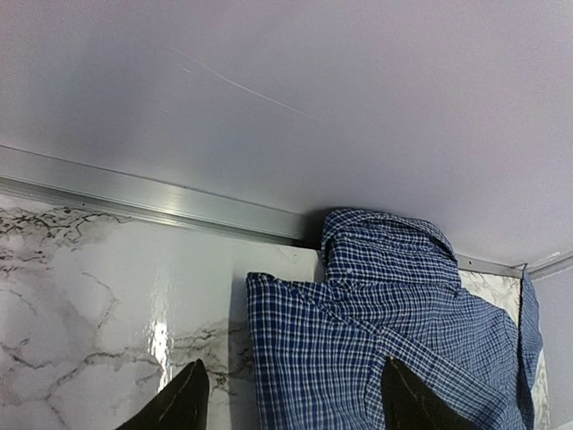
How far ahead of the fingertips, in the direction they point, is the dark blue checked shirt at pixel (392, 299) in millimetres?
107
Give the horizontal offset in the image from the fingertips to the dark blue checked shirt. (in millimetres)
74 right
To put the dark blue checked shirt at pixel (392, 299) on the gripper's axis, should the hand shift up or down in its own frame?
down
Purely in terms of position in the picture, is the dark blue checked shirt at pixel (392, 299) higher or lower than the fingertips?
higher
